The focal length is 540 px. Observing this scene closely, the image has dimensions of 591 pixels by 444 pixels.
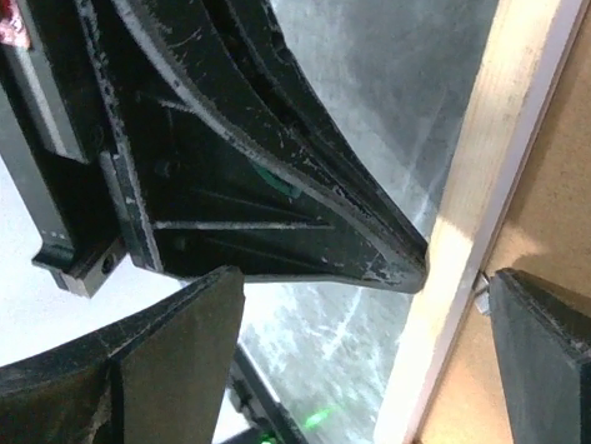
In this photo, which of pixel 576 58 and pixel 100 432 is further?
pixel 576 58

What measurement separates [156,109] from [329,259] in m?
0.065

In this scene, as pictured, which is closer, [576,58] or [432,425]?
[576,58]

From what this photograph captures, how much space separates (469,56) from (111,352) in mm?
117

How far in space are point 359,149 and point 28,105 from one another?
12.2cm

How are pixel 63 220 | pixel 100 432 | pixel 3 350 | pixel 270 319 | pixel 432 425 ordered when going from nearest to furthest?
pixel 100 432 < pixel 63 220 < pixel 432 425 < pixel 270 319 < pixel 3 350

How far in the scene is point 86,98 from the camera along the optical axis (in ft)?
0.408

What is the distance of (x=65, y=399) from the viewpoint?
0.074m

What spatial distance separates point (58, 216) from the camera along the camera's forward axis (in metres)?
0.150

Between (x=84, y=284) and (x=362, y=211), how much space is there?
3.09 inches

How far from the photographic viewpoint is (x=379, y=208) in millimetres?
156

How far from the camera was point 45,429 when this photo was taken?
70mm

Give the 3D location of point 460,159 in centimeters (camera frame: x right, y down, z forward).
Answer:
(4.2, -1.6, 13.4)

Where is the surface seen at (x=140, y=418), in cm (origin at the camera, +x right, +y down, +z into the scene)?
(-2.5, 3.2, 9.5)

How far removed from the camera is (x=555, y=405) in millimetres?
88

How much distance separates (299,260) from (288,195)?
2.6cm

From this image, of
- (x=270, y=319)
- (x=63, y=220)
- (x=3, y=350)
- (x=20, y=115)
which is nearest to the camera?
(x=20, y=115)

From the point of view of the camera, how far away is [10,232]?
55.6 cm

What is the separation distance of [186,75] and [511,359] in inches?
3.75

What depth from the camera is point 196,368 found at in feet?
0.391

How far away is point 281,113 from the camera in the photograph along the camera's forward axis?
0.482 feet

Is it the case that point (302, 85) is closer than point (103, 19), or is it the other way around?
point (103, 19)

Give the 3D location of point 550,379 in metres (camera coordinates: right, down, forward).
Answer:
(0.045, 0.028, 0.090)
